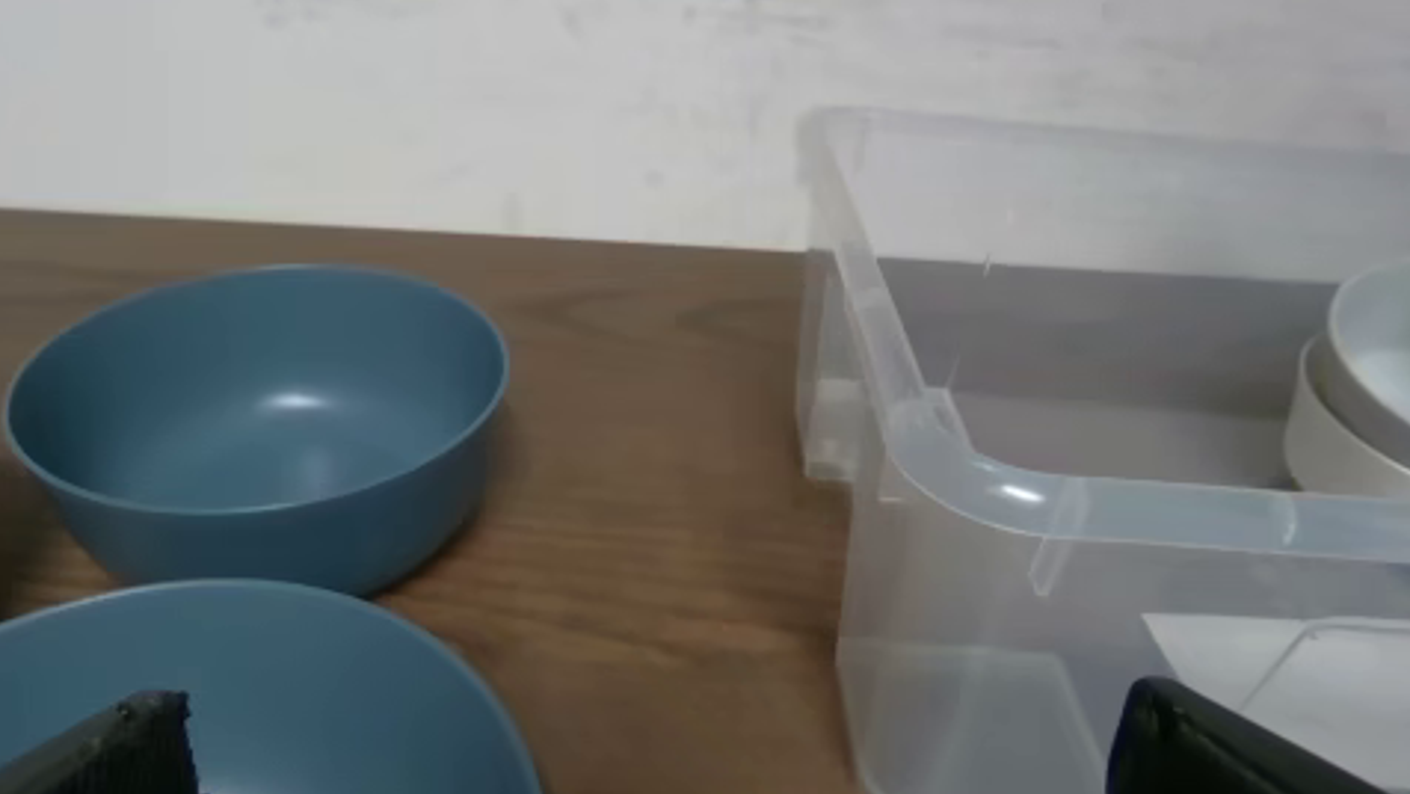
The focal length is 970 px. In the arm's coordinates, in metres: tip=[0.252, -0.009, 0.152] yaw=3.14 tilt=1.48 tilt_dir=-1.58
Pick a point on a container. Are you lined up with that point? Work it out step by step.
Container: pixel (1073, 279)
Going straight down, the gripper lands: below the picture
Error right in the picture ≈ 0.209 m
Error up in the picture ≈ 0.339 m
Picture right, in the arm's axes = (cos(yaw), sin(yaw)) = (cos(3.14), sin(3.14)) = (-1.000, 0.002)
Picture up, in the arm's axes = (-sin(yaw), cos(yaw)) = (-0.002, -1.000)
Move = error right · picture right + error up · picture up = 0.209 · (-1.000, 0.002) + 0.339 · (-0.002, -1.000) = (-0.210, -0.339) m
New position = tip + move = (0.252, -0.009) + (-0.210, -0.339) = (0.042, -0.348) m
Distance to move = √((-0.210)² + (-0.339)²) = 0.399 m
Lined up (within 0.02 m)? 0.399 ≥ 0.02, so no
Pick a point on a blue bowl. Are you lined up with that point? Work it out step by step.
Blue bowl: pixel (250, 419)
Going straight down, the gripper lands: below the picture
Error right in the picture ≈ -0.147 m
Error up in the picture ≈ 0.273 m
Picture right, in the arm's axes = (cos(yaw), sin(yaw)) = (cos(3.14), sin(3.14)) = (-1.000, 0.002)
Picture up, in the arm's axes = (-sin(yaw), cos(yaw)) = (-0.002, -1.000)
Move = error right · picture right + error up · picture up = -0.147 · (-1.000, 0.002) + 0.273 · (-0.002, -1.000) = (0.146, -0.273) m
New position = tip + move = (0.252, -0.009) + (0.146, -0.273) = (0.398, -0.282) m
Distance to move = √(0.146² + (-0.273)²) = 0.310 m
Lined up (within 0.02 m)? 0.310 ≥ 0.02, so no
